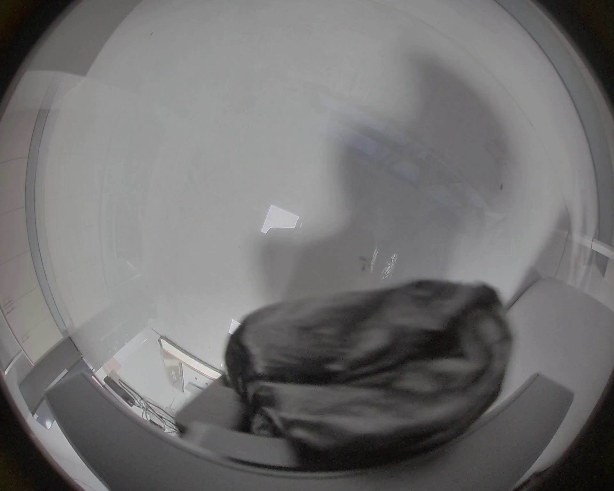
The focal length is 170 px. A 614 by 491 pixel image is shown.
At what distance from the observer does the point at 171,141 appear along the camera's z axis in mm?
135
